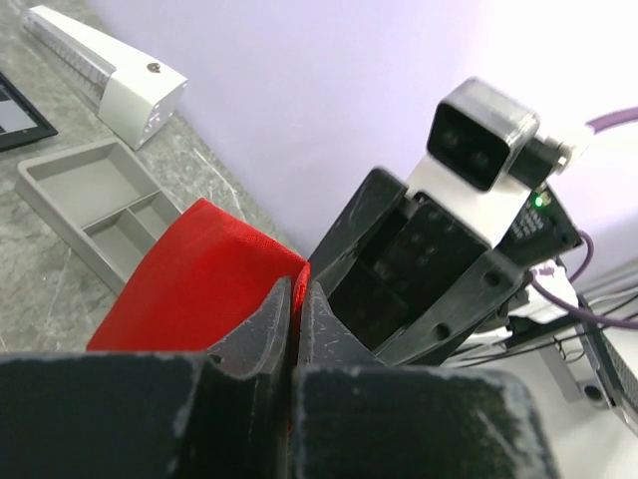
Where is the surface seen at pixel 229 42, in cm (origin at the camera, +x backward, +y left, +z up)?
(-65.0, 14.7, 33.5)

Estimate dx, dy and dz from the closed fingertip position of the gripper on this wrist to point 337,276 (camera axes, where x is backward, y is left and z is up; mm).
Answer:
(-51, -16, 0)

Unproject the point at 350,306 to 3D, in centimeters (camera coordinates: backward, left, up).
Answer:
(-22.1, -1.8, -3.6)

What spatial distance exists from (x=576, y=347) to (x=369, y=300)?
2.231 feet

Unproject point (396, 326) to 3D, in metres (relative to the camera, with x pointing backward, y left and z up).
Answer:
(-0.209, -0.042, -0.045)

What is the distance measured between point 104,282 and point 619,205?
2.479ft

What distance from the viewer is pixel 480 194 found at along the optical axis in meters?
0.203

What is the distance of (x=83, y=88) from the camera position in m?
0.529

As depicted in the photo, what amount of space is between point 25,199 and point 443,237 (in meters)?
0.423

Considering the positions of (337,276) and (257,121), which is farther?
(257,121)

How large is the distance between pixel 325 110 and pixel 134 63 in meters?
0.295

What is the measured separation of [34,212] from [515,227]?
1.487 ft

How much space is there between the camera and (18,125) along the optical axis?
16.51 inches

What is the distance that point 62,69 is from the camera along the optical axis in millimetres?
522

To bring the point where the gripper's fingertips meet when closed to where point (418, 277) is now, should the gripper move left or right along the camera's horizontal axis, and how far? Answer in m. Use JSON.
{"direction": "right", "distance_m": 0.059}

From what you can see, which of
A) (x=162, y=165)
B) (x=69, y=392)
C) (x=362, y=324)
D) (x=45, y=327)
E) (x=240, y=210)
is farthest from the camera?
(x=240, y=210)

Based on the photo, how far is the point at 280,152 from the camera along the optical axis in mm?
712

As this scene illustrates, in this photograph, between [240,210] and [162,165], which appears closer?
[162,165]

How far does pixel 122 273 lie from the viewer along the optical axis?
408 mm

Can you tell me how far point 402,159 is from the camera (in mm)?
660

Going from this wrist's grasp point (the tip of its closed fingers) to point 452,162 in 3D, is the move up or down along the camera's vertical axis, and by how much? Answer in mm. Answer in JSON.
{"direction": "up", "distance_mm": 59}

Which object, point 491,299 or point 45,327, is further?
point 45,327

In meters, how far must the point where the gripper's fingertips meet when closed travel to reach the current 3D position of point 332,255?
0.050

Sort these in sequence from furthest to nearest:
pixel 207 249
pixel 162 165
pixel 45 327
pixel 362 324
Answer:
pixel 162 165
pixel 45 327
pixel 362 324
pixel 207 249

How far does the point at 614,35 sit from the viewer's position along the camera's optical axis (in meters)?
0.520

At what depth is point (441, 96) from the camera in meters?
0.604

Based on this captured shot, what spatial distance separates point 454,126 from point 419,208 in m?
0.044
